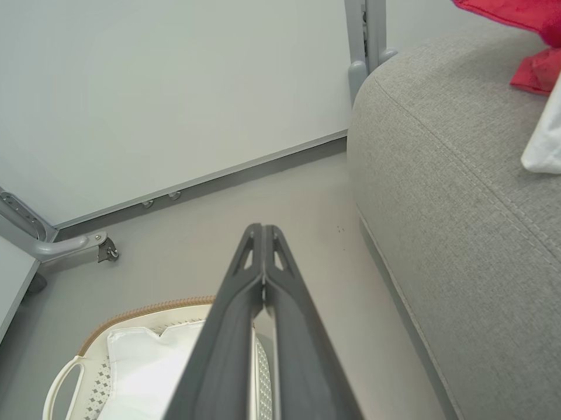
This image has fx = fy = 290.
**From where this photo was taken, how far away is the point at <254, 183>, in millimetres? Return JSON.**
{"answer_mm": 831}

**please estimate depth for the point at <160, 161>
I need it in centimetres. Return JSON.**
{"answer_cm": 73.0}

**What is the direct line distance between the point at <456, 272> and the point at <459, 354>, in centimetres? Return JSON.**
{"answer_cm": 7.9}

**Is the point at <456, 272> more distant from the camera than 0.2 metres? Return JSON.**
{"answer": true}

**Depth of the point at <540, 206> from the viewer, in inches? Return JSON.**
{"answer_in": 7.7}

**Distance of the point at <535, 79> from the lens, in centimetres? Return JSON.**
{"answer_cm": 23.5}

